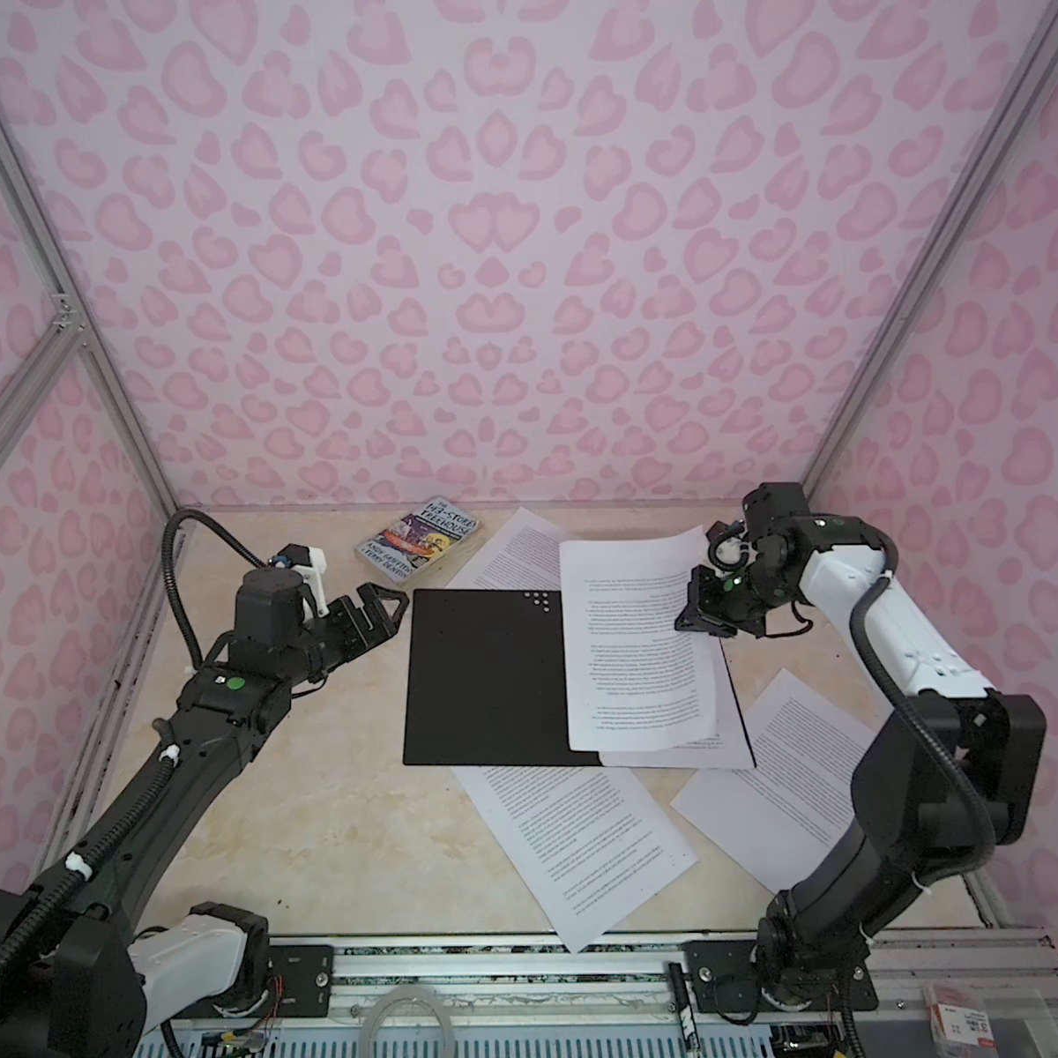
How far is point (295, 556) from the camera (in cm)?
74.7
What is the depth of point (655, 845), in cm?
84.6
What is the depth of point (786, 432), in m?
1.153
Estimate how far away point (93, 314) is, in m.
0.965
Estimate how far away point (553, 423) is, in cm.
113.4
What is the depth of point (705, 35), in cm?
74.4
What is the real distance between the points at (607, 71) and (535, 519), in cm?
66.6
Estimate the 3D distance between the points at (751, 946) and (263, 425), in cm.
102.3
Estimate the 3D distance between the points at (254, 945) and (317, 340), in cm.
80.9
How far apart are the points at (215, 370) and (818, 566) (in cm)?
89.6
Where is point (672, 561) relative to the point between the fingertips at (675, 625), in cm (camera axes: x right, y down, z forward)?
1.4, -8.6, 5.5
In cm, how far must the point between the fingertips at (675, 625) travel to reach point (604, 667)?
11.1
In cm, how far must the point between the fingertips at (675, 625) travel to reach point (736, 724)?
20.2
